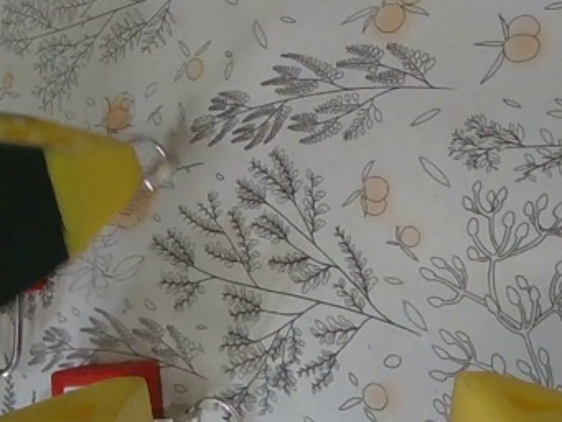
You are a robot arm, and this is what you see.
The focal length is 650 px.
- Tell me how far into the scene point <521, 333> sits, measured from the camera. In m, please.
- That's 0.194 metres.
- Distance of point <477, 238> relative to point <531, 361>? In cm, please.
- I'd say 4.0 centimetres.
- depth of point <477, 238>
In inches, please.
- About 8.0 inches from the camera.
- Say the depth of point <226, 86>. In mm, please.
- Roughly 260 millimetres from the viewpoint.
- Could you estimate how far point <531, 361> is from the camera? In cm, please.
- 19.3 centimetres.
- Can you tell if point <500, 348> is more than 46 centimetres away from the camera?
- No.
